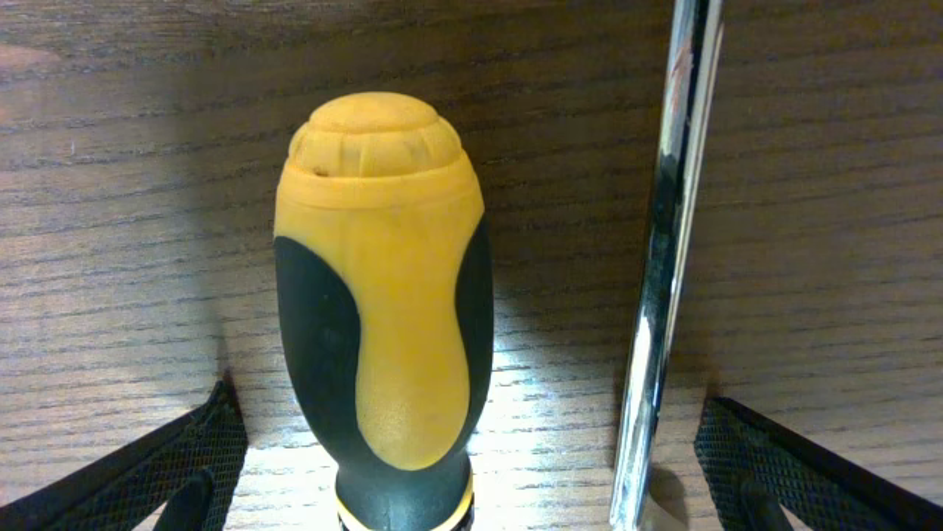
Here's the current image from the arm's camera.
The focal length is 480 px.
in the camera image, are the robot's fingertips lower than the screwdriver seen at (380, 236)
yes
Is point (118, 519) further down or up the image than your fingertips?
down
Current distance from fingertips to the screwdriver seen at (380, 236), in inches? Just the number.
2.3
